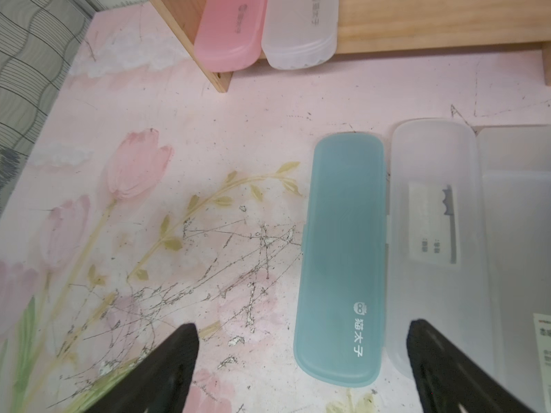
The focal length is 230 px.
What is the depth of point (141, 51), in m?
0.417
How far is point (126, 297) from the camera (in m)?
0.277
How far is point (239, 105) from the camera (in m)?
0.324
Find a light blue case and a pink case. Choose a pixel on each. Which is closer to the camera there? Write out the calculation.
Light blue case: at (339, 326), depth ≈ 20.0 cm
Pink case: at (227, 43), depth ≈ 23.9 cm
Compare the depths: 20.0 < 23.9
Closer to the camera: light blue case
